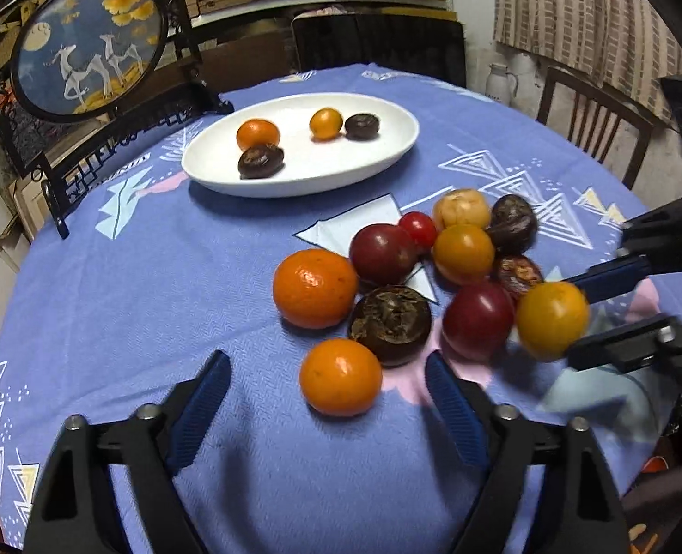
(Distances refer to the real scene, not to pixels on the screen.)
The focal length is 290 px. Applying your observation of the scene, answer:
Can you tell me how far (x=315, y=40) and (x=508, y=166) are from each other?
2.890 m

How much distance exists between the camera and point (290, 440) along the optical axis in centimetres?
11.8

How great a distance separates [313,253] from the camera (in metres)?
0.146

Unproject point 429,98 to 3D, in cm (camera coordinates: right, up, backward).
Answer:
(15.5, 30.2, -39.7)

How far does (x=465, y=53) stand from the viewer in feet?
3.660

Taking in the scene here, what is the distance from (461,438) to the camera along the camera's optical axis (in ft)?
0.240

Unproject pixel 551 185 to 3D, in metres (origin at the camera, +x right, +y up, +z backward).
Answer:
(0.232, 0.101, -0.238)

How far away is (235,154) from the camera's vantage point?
0.294 metres

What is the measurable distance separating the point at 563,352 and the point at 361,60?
8.876ft

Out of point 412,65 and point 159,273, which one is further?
point 412,65

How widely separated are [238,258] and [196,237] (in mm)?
56

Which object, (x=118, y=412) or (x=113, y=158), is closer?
(x=118, y=412)

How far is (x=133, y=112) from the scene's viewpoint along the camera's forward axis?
0.339 m

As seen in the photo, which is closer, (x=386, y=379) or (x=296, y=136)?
(x=386, y=379)

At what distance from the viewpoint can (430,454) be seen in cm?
10.8

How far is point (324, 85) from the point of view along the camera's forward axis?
1.610 ft

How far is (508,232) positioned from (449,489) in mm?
145

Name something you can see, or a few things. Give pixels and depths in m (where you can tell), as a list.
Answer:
- dark brown fruit [390,325]: 0.129 m
- small red tomato [419,228]: 0.171 m
- blue worktop [146,291]: 0.185 m
- small orange fruit [340,376]: 0.107 m
- white plate [377,154]
